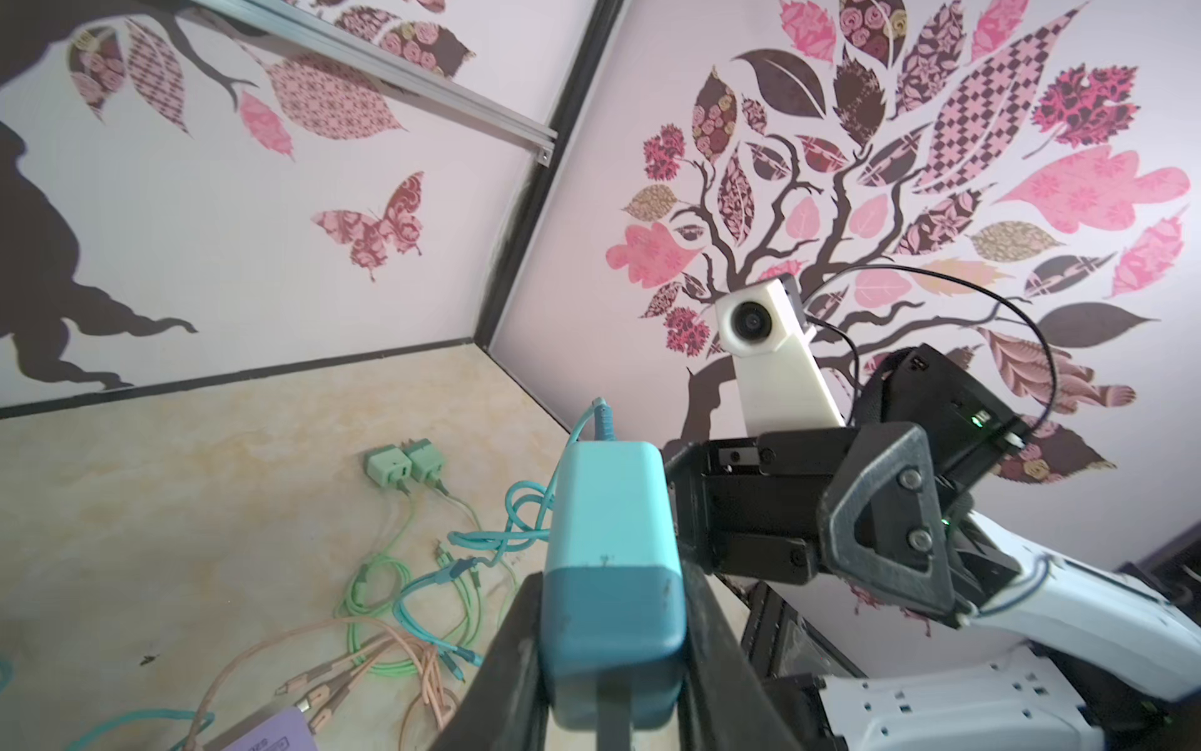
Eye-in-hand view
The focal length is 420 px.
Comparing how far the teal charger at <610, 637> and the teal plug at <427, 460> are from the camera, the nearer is the teal charger.
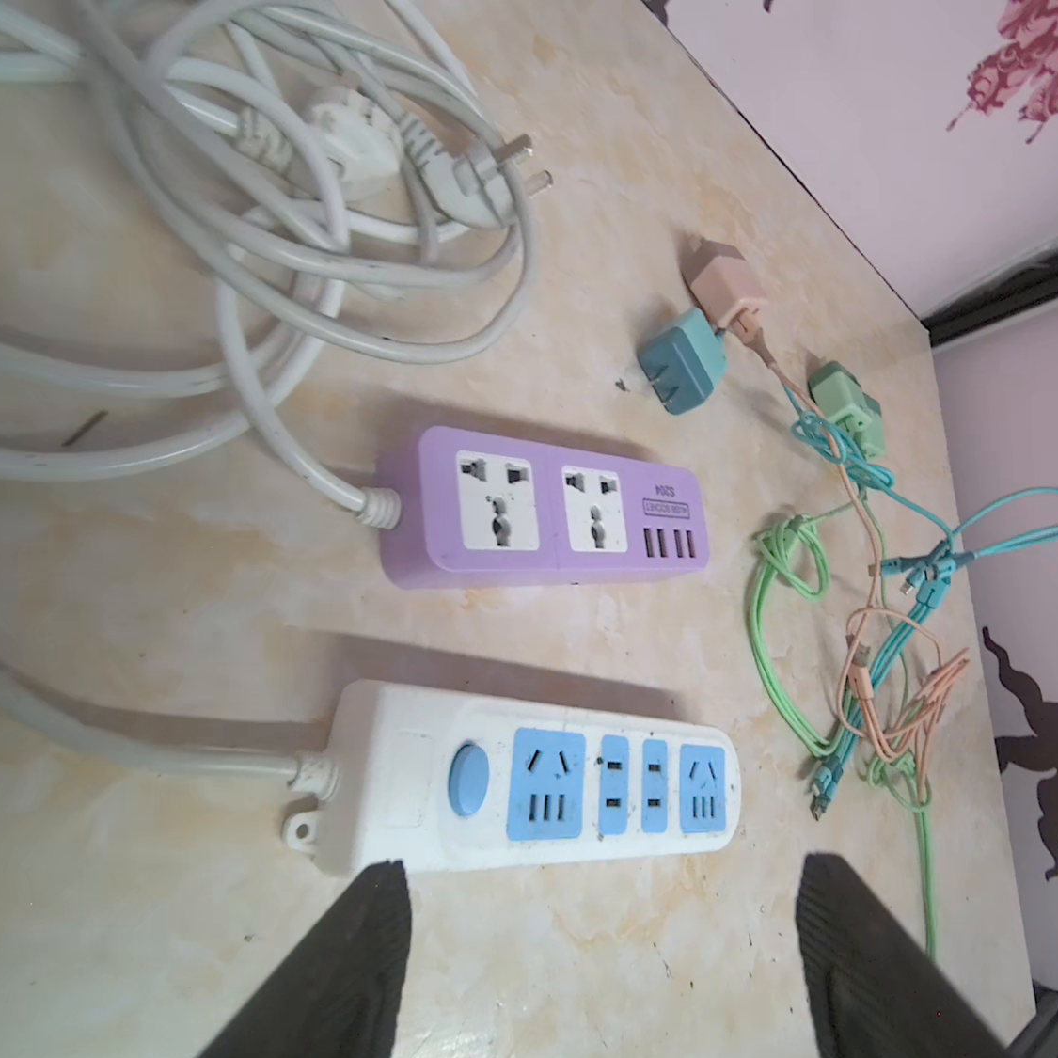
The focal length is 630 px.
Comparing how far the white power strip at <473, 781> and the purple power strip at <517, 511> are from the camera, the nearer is the white power strip.
